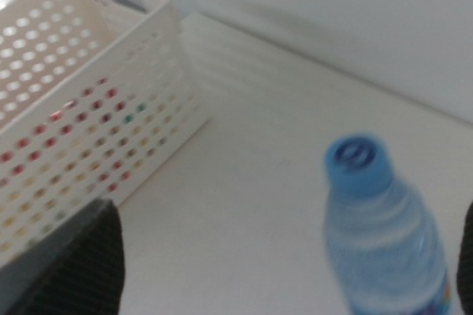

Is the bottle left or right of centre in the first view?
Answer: right
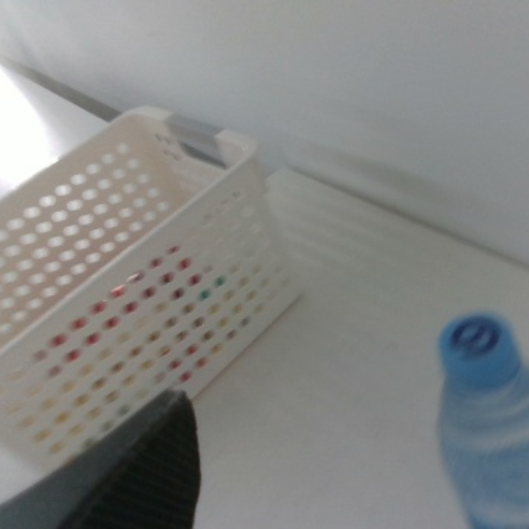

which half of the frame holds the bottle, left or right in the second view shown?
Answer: right
